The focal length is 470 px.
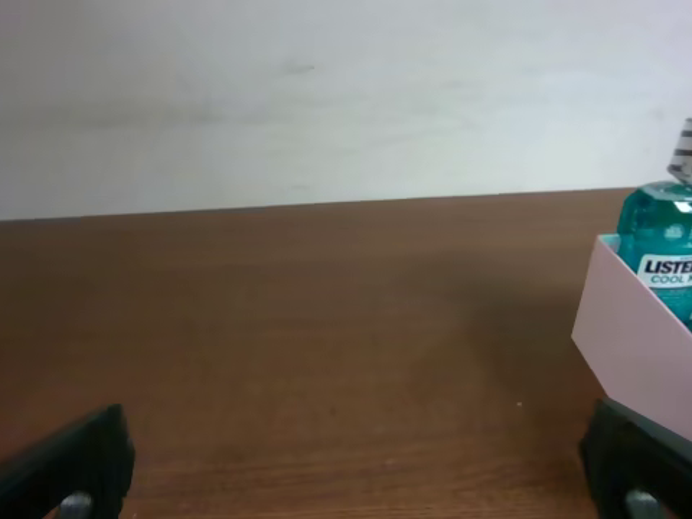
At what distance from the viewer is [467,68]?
55.1 cm

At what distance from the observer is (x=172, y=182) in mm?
618

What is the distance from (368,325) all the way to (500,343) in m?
0.109

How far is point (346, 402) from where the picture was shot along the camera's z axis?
0.325 meters

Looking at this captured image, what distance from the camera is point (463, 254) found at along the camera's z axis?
19.44 inches

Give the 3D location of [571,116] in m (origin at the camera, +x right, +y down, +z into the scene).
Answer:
(0.284, -0.180, 0.577)

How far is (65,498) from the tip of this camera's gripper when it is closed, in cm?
5.1

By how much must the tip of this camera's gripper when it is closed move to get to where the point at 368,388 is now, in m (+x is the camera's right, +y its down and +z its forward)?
(0.014, 0.059, 0.241)

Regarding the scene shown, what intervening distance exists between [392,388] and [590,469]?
0.249 metres

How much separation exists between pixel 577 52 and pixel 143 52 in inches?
19.91

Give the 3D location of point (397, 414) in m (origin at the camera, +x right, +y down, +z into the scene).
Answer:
(0.035, 0.104, 0.313)

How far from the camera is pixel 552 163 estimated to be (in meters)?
0.609

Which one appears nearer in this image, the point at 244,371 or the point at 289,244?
the point at 244,371

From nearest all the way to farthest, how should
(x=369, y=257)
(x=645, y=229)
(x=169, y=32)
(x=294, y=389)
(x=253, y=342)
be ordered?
(x=645, y=229) < (x=294, y=389) < (x=253, y=342) < (x=369, y=257) < (x=169, y=32)

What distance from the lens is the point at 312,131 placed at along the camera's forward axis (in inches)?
23.13

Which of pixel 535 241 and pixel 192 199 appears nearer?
pixel 535 241

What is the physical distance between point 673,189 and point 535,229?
259 mm

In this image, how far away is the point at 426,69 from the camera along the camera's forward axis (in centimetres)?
55.2

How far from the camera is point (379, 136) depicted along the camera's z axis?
0.591 m

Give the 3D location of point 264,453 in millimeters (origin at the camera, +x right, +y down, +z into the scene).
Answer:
(-51, 122, 294)

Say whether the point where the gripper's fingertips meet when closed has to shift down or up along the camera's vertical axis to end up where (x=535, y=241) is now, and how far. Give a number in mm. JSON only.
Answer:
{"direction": "up", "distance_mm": 54}

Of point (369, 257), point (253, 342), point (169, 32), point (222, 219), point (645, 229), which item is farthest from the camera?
point (222, 219)

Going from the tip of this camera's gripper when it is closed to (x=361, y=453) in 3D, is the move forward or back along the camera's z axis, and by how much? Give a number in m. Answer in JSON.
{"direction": "forward", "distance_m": 0.194}

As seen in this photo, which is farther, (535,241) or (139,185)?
(139,185)

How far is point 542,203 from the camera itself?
592 millimetres

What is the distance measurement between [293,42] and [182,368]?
38.0 centimetres

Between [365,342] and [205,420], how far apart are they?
0.133 metres
